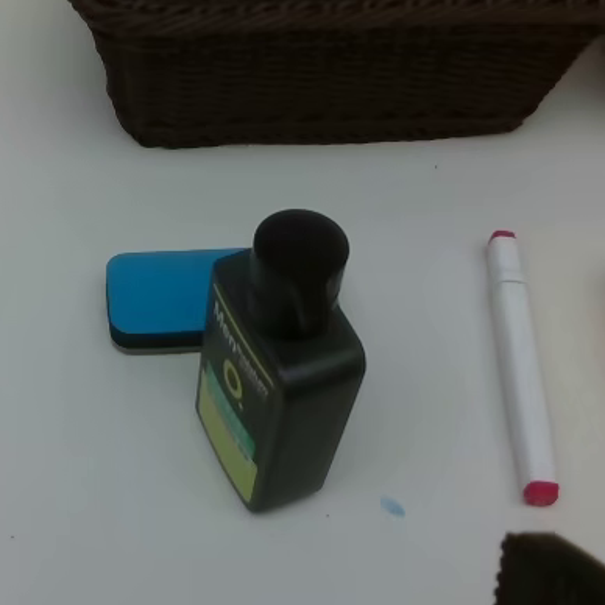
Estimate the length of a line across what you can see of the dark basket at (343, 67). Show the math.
Real size: about 24.9 cm
Opposite edges: (99, 54), (580, 54)
Size in pixels = 580 - 99 = 481 px
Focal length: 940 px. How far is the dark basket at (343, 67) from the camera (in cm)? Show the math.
Depth = focal length * real size / size in pixels = 940 * 24.9 / 481 = 48.7 cm
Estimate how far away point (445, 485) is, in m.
0.42
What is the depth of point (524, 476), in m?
0.41
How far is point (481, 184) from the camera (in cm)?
52.6
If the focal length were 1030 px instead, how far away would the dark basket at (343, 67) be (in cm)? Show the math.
Depth = focal length * real size / size in pixels = 1030 * 24.9 / 481 = 53.3 cm
